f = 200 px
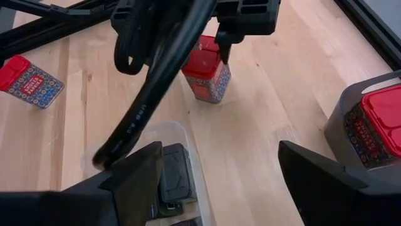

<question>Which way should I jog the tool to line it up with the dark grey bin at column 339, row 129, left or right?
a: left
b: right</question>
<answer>b</answer>
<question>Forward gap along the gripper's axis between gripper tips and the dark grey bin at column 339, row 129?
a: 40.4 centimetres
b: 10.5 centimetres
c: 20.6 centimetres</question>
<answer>b</answer>
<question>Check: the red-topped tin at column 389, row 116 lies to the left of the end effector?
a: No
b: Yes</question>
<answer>a</answer>
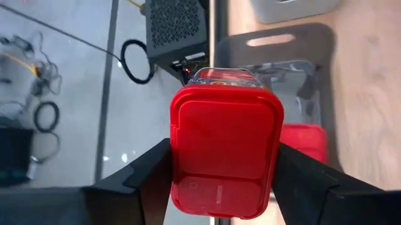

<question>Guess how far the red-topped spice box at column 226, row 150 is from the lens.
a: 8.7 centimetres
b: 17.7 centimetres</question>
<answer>a</answer>
